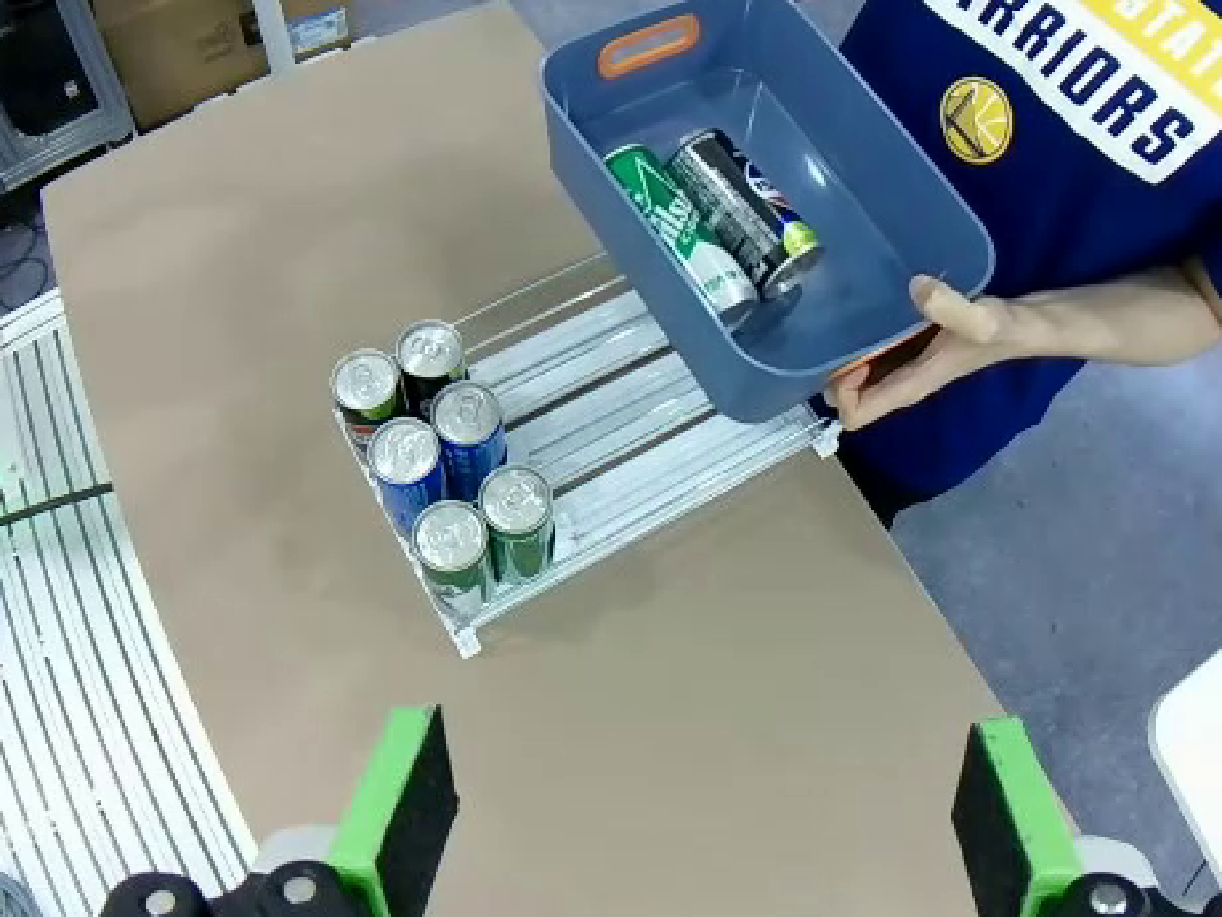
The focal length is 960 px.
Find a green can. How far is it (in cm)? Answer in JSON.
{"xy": [516, 501], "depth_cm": 65.7}
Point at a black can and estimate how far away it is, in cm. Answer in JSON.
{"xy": [758, 227], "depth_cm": 58.8}
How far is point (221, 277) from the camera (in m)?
0.852
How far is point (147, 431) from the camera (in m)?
0.783
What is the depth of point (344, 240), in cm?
88.5
